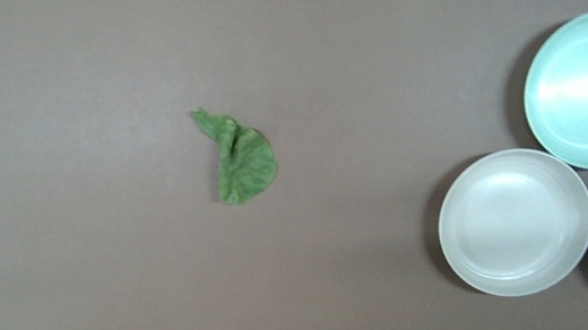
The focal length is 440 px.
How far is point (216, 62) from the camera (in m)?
0.595
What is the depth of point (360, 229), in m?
0.613
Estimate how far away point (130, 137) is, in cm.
61.4
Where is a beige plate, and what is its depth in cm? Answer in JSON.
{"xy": [515, 222], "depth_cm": 59.0}
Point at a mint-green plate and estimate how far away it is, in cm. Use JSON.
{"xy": [567, 86], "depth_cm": 56.4}
